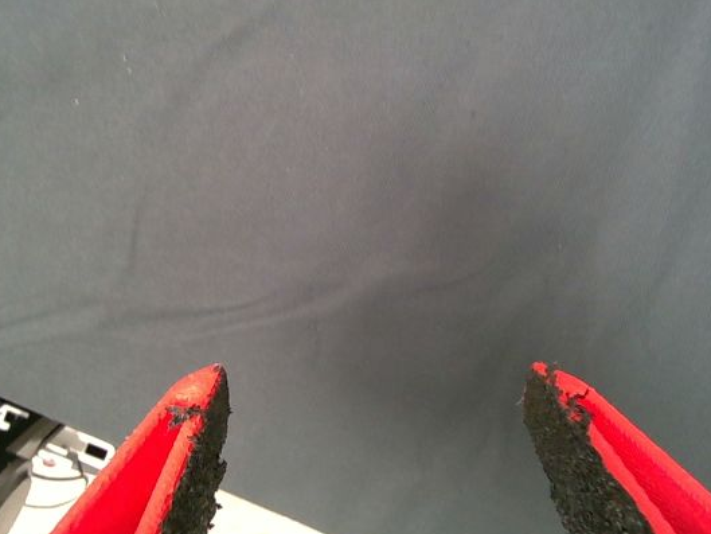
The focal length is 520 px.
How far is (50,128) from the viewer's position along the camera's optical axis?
0.580ft

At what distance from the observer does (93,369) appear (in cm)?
21.1

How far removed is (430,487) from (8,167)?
0.215 meters

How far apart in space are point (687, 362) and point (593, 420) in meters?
0.166

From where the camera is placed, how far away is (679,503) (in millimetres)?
64

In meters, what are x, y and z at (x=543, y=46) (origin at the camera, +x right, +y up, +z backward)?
(0.061, 0.072, -0.170)

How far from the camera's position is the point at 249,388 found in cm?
21.5

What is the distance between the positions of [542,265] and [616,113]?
0.190 feet

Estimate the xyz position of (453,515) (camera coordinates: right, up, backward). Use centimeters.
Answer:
(4.5, -11.3, -23.8)

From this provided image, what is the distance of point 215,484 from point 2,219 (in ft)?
0.536

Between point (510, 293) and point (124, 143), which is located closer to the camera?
point (124, 143)

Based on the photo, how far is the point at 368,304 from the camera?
20.2cm

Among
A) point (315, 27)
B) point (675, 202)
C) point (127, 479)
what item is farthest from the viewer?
point (675, 202)

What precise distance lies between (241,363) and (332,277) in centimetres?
5.4

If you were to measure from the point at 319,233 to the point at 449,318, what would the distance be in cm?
6.1

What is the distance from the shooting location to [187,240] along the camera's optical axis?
0.192m

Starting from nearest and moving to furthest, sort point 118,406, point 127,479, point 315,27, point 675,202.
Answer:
point 127,479 < point 315,27 < point 675,202 < point 118,406

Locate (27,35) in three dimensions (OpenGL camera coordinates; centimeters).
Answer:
(-11.0, 7.8, -16.6)

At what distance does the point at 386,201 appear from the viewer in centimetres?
18.8

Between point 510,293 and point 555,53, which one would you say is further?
point 510,293

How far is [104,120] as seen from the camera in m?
0.176

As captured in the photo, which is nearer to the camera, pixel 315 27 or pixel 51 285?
pixel 315 27

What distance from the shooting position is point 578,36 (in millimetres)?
170
